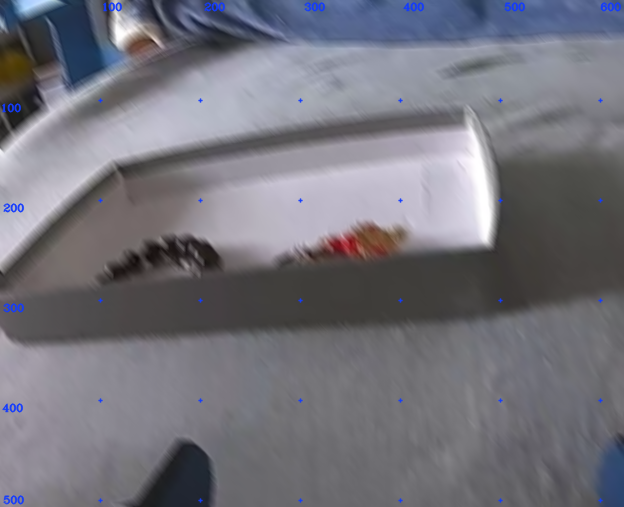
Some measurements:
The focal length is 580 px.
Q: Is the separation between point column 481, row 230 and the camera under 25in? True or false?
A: True
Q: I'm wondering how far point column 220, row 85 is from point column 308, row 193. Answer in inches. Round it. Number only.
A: 19
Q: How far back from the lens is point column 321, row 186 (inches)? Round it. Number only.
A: 16
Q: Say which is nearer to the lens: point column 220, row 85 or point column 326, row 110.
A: point column 326, row 110
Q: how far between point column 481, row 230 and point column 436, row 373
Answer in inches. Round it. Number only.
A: 4
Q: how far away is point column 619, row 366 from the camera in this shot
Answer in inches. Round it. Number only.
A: 8
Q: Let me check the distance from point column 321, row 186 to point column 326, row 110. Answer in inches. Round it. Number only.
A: 8
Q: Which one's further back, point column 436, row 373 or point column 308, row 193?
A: point column 308, row 193
